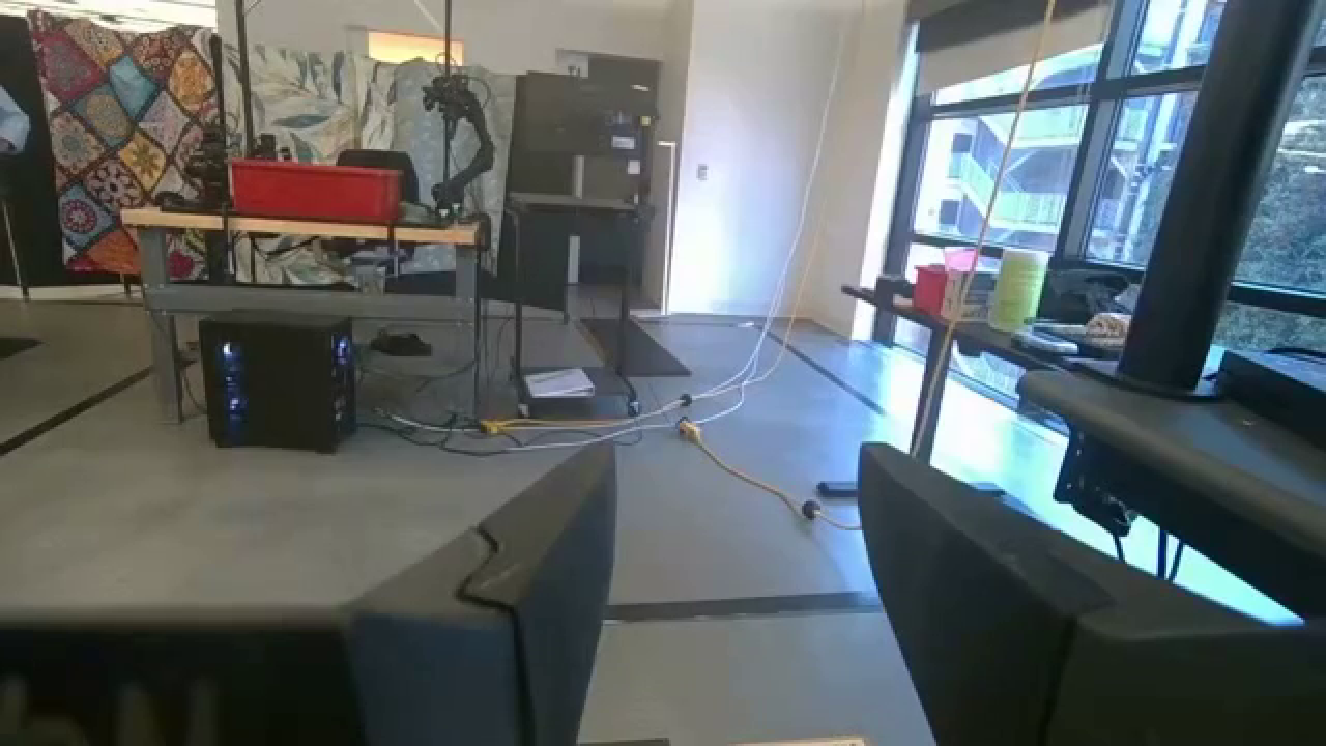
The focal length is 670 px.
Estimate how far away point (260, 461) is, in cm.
243.5
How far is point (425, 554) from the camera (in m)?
1.97
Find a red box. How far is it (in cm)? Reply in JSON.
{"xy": [282, 189], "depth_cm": 249.4}
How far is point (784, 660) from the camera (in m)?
1.67
